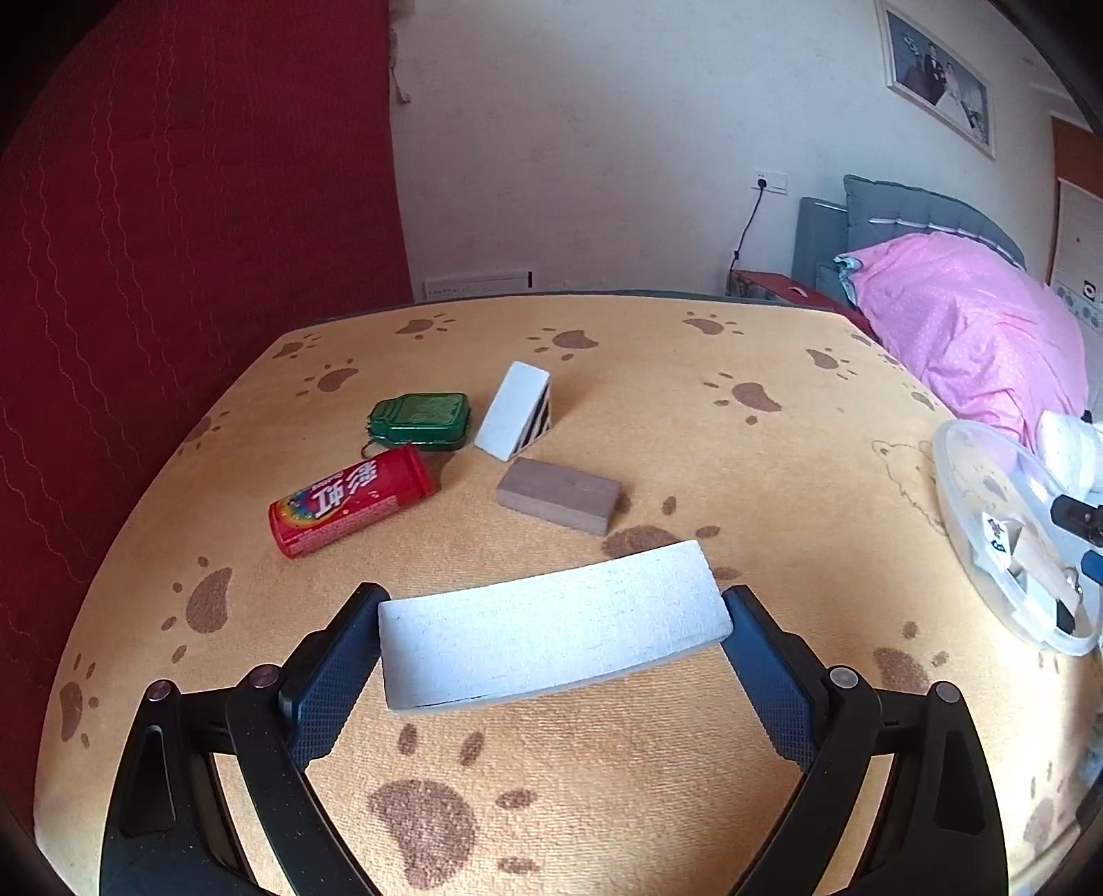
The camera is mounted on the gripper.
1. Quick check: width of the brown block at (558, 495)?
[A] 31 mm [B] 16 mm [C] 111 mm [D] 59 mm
[A]
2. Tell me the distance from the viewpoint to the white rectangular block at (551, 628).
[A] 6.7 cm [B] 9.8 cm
[B]
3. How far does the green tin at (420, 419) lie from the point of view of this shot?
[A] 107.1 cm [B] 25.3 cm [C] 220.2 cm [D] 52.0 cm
[B]
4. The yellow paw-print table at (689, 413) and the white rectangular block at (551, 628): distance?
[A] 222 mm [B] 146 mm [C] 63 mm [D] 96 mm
[A]
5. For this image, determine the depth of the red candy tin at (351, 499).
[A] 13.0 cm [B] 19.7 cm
[B]
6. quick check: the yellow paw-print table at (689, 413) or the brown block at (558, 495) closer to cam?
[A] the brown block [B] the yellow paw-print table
[A]
